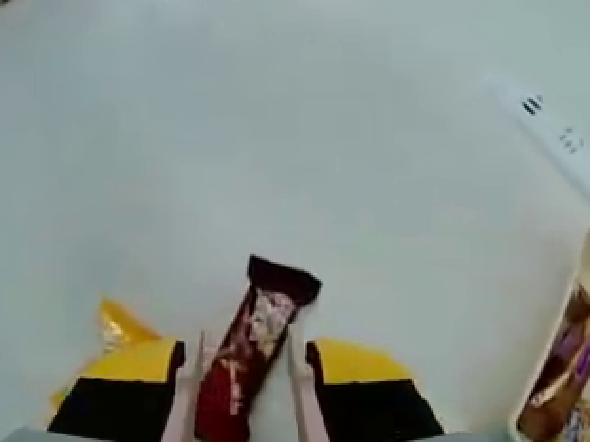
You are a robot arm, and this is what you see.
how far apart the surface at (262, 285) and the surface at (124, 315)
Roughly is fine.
7 cm.
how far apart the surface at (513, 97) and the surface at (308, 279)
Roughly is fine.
22 cm.
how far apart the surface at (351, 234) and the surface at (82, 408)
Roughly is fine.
17 cm.
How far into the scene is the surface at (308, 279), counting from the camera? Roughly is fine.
19 cm.
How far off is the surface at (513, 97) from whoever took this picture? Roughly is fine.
27 cm.
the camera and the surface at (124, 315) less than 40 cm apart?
Yes.
